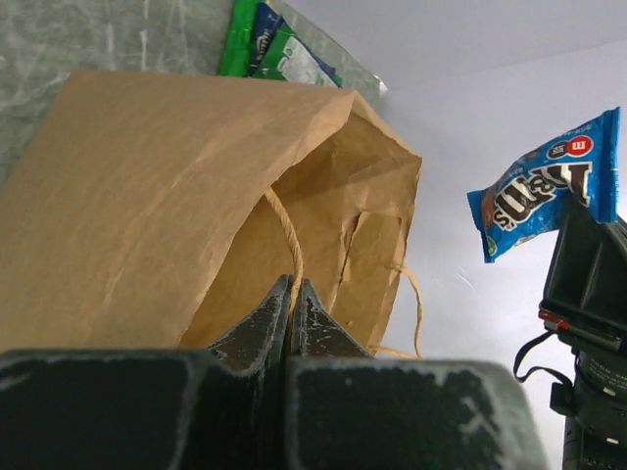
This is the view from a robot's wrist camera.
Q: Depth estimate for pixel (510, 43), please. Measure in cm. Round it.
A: 73cm
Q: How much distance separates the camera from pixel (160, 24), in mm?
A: 464mm
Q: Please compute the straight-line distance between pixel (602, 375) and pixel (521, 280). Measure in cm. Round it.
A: 56cm
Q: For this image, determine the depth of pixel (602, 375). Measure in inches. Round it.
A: 11in
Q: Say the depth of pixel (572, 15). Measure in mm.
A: 639mm
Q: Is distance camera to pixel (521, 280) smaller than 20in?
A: no
